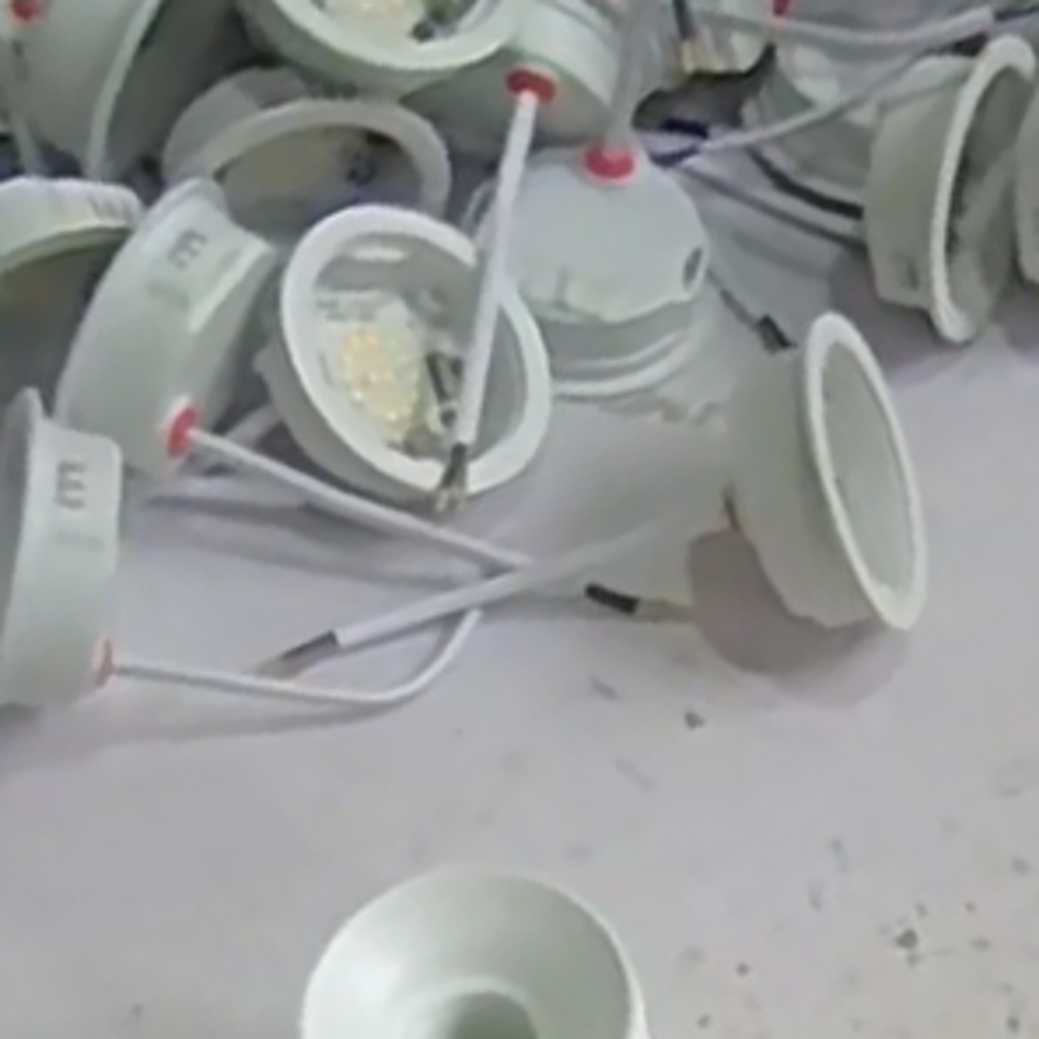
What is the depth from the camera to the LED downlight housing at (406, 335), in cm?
51.6
